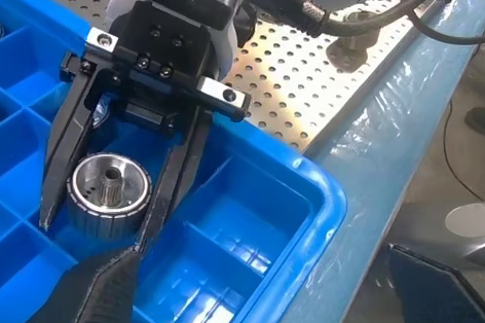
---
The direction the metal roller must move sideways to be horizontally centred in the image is right.
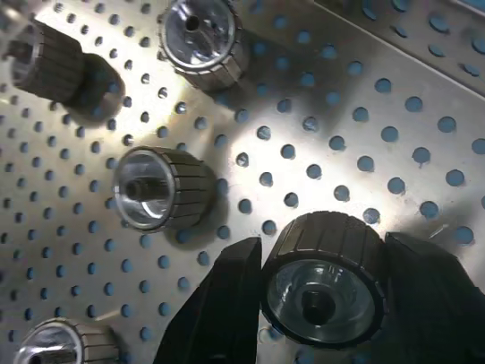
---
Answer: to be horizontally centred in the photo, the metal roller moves right.
